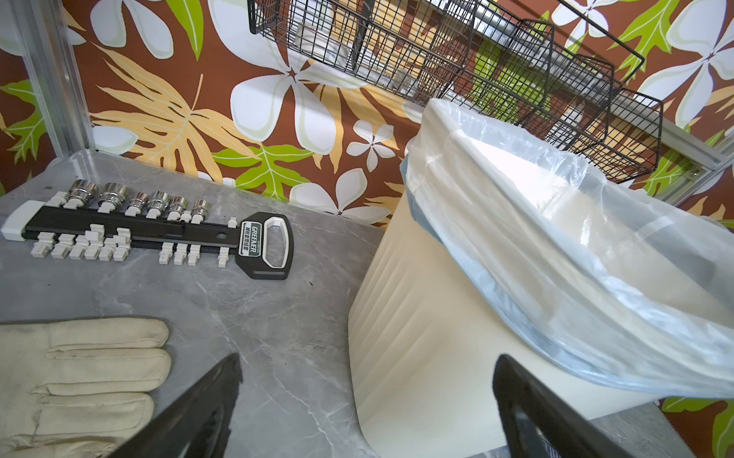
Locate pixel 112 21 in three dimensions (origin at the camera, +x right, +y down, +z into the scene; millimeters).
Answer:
(-358, -271, 363)

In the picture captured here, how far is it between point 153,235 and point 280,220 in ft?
0.58

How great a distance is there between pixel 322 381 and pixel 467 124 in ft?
1.05

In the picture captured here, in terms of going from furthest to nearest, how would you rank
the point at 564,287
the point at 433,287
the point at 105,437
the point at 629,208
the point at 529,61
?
the point at 529,61 > the point at 629,208 > the point at 105,437 > the point at 433,287 > the point at 564,287

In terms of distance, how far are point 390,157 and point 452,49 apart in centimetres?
19.5

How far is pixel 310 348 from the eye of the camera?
1.104 ft

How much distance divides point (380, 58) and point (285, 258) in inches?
13.13

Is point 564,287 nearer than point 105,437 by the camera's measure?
Yes

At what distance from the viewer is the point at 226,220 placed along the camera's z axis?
0.43m

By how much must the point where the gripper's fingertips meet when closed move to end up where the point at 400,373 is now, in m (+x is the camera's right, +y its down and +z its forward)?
(0.030, 0.065, 0.122)

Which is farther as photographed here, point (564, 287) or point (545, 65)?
point (545, 65)

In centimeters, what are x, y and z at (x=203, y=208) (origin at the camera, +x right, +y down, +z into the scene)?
(-25.7, -2.6, 40.8)

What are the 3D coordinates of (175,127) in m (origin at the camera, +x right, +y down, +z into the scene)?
(-0.337, -0.163, 0.456)

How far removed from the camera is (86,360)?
0.770 ft

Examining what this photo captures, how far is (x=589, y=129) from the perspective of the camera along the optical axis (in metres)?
0.51

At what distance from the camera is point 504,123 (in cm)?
28.4

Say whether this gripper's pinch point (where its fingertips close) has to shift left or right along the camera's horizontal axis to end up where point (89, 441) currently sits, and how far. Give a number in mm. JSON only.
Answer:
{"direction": "left", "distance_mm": 217}

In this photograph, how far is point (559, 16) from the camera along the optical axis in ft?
1.29

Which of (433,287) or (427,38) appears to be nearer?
(433,287)

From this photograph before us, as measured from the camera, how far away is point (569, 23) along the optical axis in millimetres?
400

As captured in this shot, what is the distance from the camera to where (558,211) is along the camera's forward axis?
12.34 inches

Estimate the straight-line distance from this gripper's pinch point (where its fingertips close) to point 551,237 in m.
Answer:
0.09

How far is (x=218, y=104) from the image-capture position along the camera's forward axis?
17.23 inches

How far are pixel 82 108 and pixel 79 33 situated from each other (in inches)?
4.24

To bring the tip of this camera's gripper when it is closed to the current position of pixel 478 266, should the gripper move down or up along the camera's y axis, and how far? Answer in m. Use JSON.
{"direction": "up", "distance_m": 0.030}

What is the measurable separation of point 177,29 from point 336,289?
43.2 centimetres

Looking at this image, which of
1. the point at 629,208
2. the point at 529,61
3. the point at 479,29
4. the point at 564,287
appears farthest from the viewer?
the point at 529,61
